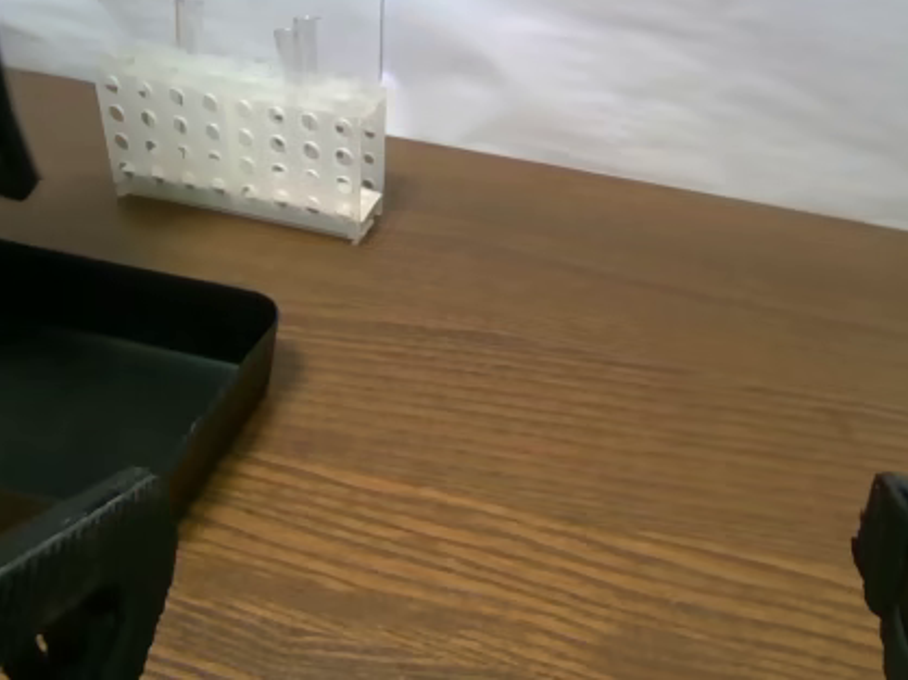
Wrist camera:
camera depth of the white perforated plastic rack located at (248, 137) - 463 millimetres
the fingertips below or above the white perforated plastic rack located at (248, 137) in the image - below
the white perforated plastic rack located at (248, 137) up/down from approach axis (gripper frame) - down by 55 millimetres
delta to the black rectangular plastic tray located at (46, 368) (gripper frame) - left by 234 millimetres, down by 122 millimetres and forward by 212 millimetres
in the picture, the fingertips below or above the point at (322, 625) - above
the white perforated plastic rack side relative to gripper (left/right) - left
